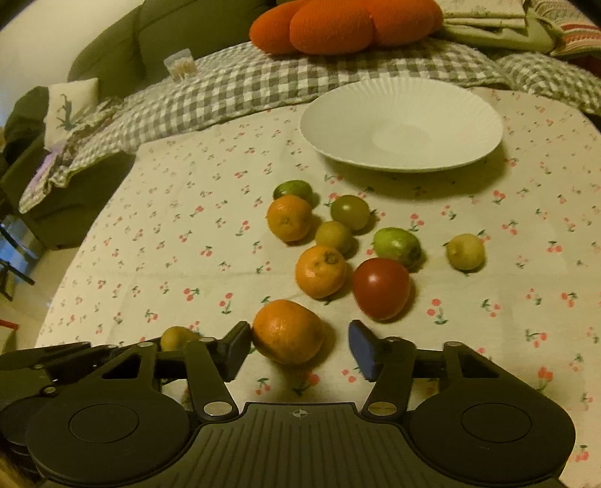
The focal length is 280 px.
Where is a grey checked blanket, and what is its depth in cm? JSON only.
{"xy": [239, 80], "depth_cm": 40.1}
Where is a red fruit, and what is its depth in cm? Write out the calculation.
Pixel: (380, 282)
Opposite edges: (381, 258), (381, 320)
Apparent size = 320 − 258 = 62 px
Actual size ≈ 3.8 cm
Depth = focal length × actual size / apparent size = 280 × 3.8 / 62 = 17.2 cm
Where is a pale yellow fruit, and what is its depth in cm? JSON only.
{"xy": [466, 253], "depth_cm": 16.2}
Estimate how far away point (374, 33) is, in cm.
30.9
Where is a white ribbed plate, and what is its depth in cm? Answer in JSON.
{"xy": [405, 124], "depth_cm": 29.0}
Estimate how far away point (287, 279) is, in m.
0.210
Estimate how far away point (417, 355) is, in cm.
8.5
